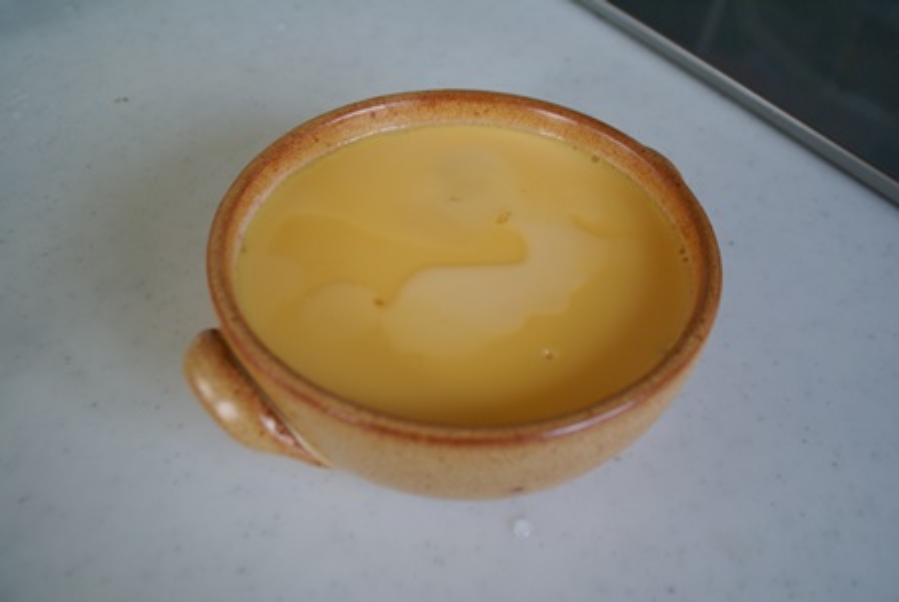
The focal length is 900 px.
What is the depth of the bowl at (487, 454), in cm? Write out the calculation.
Endpoints: (208, 285), (723, 285)
Physical span ≈ 15.6 cm
Apparent span = 723 - 208 = 515 px
Distance from the camera = focal length * physical span / apparent span = 900 * 15.6 / 515 = 27.3 cm
